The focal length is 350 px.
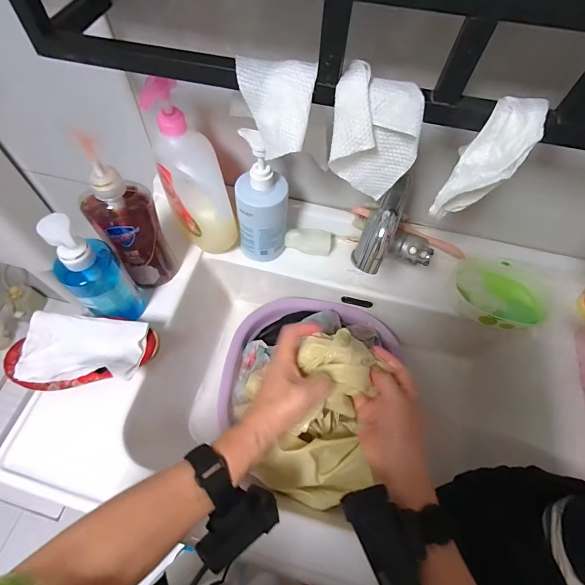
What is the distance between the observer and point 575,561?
0.344 meters

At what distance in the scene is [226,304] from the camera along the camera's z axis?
24.69 inches

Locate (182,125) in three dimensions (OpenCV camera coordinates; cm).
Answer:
(-14.2, -21.3, 43.4)

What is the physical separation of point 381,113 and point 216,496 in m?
0.366

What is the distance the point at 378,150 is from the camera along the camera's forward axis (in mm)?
331

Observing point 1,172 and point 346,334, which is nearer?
point 346,334

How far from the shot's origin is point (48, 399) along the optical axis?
1.473ft

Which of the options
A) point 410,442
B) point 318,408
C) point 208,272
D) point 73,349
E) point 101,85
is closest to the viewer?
point 410,442

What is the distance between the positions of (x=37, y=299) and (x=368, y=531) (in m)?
1.502

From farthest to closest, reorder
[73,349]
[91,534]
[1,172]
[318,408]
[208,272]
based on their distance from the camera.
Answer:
[1,172] > [208,272] > [73,349] > [318,408] > [91,534]

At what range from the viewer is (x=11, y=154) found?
65.5 centimetres

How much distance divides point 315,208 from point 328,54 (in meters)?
0.308

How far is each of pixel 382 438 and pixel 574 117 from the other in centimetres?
32.4

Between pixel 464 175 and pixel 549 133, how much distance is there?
72mm

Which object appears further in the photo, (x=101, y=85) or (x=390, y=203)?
(x=101, y=85)

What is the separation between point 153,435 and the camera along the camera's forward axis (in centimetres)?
47.0

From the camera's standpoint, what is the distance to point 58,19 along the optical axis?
0.337m

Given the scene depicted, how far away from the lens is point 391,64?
0.527m

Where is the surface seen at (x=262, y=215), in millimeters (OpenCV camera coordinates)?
(-42, -107, 481)

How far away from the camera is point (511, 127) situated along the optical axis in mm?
288

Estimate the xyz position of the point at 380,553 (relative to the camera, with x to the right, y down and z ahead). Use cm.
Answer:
(7.1, 21.2, 28.8)

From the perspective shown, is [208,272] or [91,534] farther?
[208,272]

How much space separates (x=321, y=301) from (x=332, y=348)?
20.7cm
